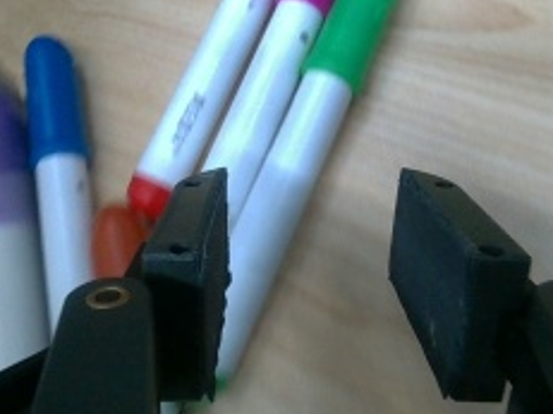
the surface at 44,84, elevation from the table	1.5 cm.
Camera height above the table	13.9 cm.
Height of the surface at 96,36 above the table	0.0 cm.
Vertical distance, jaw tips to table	3.1 cm.
